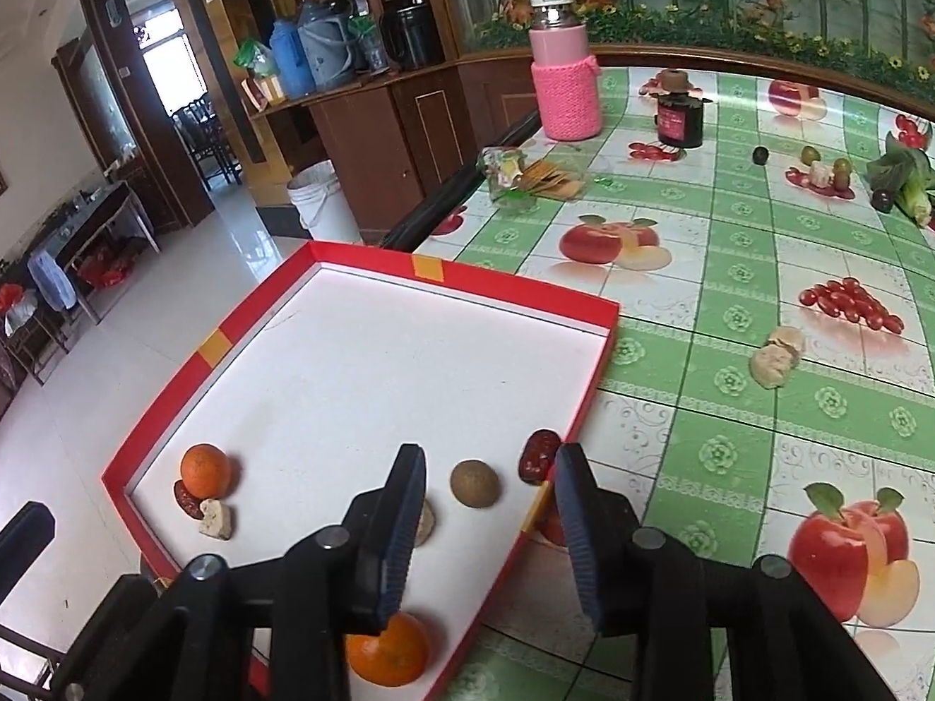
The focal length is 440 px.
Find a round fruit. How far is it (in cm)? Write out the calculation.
Position in the image: (474, 483)
Opposite edges: (449, 484), (501, 484)
Apparent size = 501 - 449 = 52 px
True size ≈ 2.4 cm
Distance = focal length × true size / apparent size = 440 × 2.4 / 52 = 20.3 cm
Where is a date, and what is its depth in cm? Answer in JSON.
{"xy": [185, 500], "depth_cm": 20.1}
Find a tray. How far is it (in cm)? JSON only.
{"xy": [566, 300], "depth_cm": 25.3}
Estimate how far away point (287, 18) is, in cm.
121.2
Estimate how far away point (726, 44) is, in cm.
89.5
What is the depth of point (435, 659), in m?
0.150
